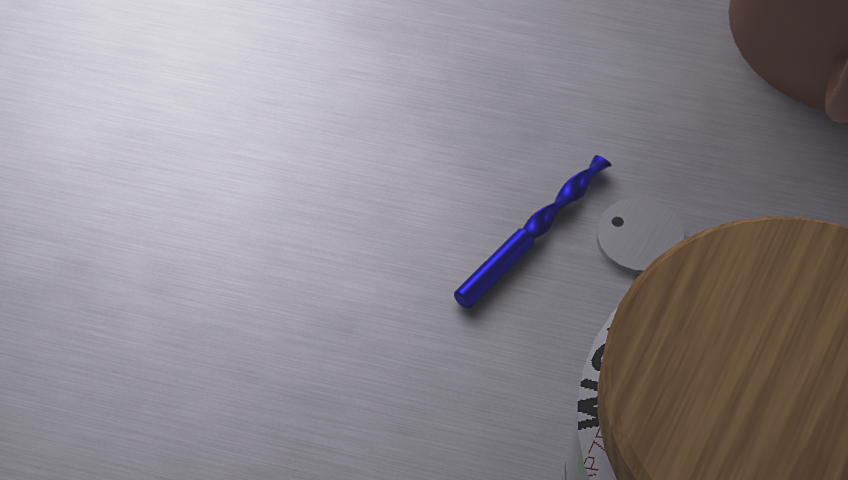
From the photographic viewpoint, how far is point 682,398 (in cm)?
25.8

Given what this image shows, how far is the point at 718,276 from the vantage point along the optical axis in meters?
0.272

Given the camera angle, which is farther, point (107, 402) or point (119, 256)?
point (119, 256)

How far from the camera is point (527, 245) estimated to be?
0.420 m

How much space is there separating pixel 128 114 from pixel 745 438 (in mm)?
275

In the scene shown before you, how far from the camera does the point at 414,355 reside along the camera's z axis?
40.6 cm

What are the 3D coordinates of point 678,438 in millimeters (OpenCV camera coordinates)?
(49, 38, 253)

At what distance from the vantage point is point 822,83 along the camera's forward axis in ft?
1.454

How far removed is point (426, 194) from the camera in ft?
1.436

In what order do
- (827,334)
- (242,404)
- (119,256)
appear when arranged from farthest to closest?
(119,256), (242,404), (827,334)

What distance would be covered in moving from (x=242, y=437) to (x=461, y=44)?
166mm

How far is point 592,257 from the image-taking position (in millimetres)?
424

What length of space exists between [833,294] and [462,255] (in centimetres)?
17.1

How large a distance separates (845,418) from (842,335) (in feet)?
0.060

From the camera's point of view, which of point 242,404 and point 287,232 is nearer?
point 242,404

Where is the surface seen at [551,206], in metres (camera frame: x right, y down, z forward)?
(0.041, -0.011, 0.426)

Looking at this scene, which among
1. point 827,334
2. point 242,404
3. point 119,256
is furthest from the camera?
point 119,256

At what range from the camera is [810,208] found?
17.02 inches

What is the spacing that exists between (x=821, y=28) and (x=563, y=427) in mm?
154

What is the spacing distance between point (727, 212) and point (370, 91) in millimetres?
129

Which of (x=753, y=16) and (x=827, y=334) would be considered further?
(x=753, y=16)

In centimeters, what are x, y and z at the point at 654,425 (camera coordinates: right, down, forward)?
(4.5, 3.6, 25.5)

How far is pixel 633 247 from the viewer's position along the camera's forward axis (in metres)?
0.422
